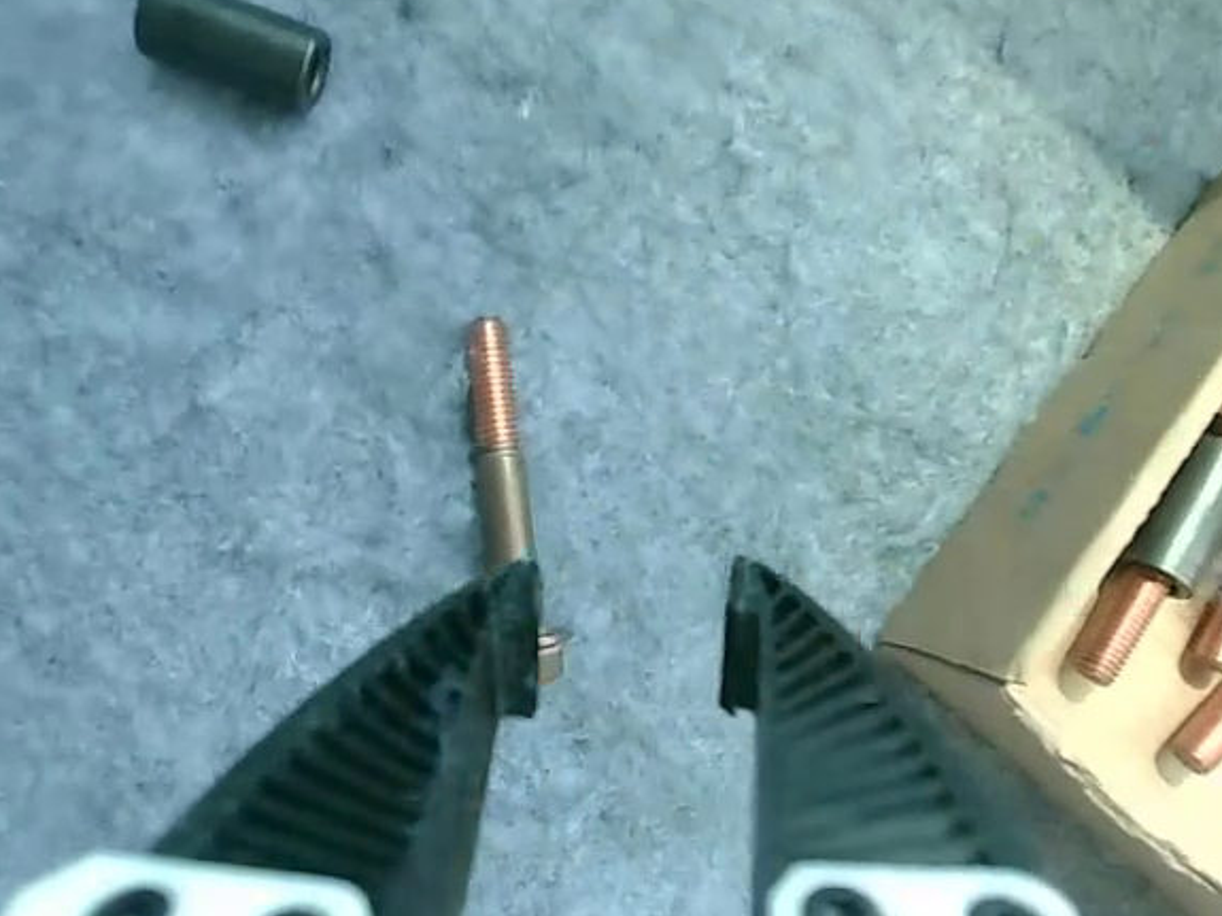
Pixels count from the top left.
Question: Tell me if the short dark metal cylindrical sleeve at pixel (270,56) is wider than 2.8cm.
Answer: no

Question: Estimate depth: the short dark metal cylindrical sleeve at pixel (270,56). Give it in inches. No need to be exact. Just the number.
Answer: 8

